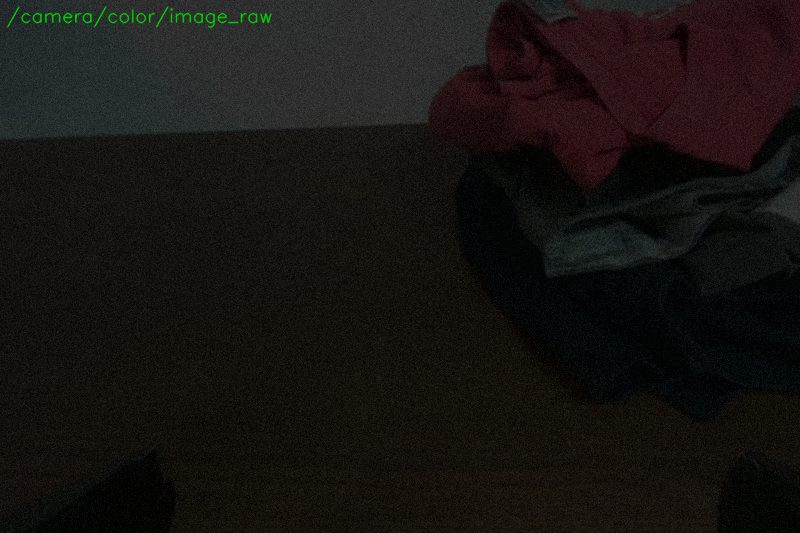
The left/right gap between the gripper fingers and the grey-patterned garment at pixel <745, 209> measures 14.8 centimeters right.
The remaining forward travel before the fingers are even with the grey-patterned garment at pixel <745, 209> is 20.9 centimeters.
